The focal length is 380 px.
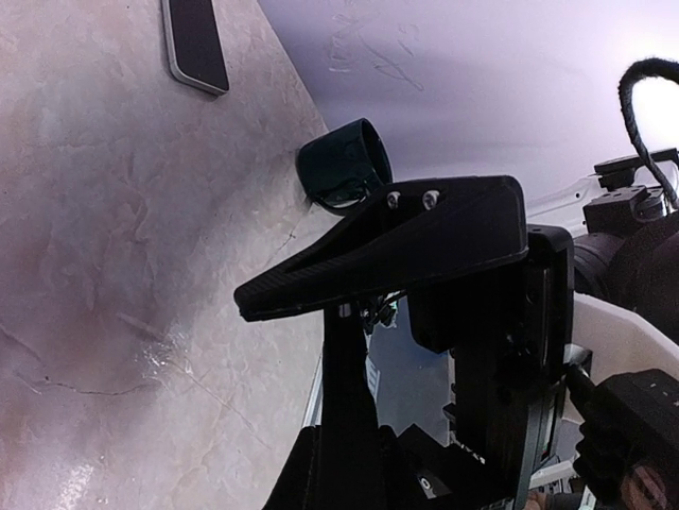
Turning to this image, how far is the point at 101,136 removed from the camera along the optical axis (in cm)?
19.1

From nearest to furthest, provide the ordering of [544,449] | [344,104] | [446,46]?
[544,449], [446,46], [344,104]

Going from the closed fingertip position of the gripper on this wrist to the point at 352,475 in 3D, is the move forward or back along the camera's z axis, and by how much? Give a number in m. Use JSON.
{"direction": "back", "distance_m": 0.027}

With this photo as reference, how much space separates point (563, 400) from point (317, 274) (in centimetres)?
10.4

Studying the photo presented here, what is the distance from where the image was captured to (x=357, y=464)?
0.229ft

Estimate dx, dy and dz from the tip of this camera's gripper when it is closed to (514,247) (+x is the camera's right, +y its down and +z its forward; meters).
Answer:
(0.046, -0.053, 0.000)

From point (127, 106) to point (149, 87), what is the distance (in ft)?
0.10

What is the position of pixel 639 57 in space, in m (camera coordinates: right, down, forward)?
(0.484, -0.320, 0.410)

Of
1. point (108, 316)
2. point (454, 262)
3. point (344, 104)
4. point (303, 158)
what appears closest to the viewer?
point (454, 262)

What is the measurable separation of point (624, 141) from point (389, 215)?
2.163 feet

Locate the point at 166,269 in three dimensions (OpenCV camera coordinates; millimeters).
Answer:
(-111, 9, 220)

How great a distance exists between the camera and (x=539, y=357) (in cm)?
11.1

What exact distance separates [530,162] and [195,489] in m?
0.67

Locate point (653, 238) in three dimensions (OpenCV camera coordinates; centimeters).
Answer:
(15.1, -0.8, 13.7)

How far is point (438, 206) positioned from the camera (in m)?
0.10

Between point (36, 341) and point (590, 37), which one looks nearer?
point (36, 341)

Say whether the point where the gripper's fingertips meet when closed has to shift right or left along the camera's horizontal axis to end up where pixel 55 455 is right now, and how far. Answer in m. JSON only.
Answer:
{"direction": "left", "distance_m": 0.134}

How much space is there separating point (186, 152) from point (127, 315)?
0.13 metres

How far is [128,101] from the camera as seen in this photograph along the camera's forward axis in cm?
21.5

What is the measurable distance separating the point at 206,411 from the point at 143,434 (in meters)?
0.05

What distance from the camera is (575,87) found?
1.594ft

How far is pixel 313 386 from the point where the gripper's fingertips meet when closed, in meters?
0.26

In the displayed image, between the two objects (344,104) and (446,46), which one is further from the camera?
(344,104)

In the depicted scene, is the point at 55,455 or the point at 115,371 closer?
the point at 55,455

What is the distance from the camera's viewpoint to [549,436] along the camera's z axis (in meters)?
0.12

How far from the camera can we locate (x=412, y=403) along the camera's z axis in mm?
569

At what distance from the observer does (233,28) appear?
0.36 meters
